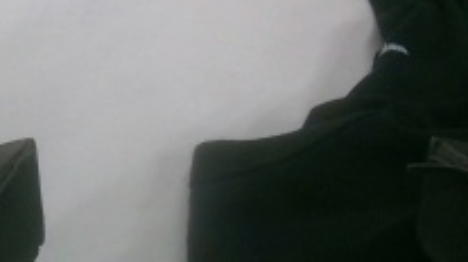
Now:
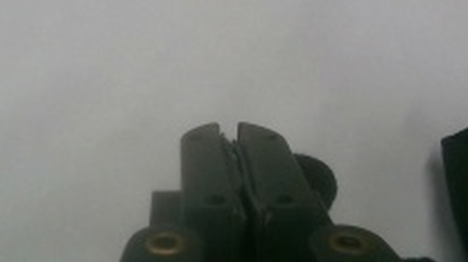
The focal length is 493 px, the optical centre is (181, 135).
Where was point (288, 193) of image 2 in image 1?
on the gripper
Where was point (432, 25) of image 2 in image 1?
out of view
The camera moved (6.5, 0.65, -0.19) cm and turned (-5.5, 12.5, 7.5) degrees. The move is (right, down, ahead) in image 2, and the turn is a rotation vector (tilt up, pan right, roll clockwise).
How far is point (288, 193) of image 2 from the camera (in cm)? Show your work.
In image 1: it moves with the camera, so can't triangulate
Depth ≈ 8.4 cm
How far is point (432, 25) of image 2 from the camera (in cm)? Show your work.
In image 1: out of view, so can't triangulate
Depth ≈ 32.4 cm
